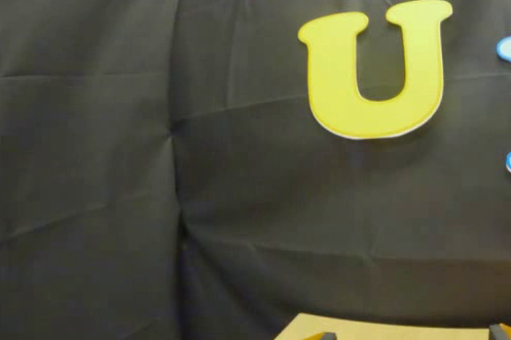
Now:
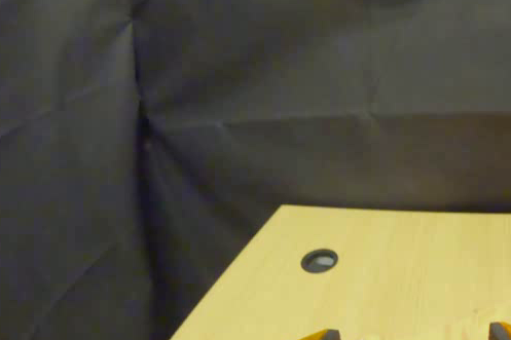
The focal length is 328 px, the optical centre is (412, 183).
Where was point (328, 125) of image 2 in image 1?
[338, 259]
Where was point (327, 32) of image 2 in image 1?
[337, 188]
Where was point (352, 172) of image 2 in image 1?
[356, 293]
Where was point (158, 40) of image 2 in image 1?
[197, 162]
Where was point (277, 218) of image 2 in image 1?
[295, 322]
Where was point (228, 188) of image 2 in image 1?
[256, 294]
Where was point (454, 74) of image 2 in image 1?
[431, 228]
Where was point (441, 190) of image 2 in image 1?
[423, 310]
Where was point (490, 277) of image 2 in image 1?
out of view
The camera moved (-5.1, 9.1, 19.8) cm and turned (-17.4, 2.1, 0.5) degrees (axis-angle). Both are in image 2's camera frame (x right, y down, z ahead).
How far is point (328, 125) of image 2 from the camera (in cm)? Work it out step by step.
Same point in image 1: (338, 259)
Lens distortion: too large to triangulate
Depth by eye ~ 55.9 cm
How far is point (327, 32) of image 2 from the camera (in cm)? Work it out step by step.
Same point in image 1: (337, 188)
Lens distortion: too large to triangulate
Depth by eye ~ 49.6 cm
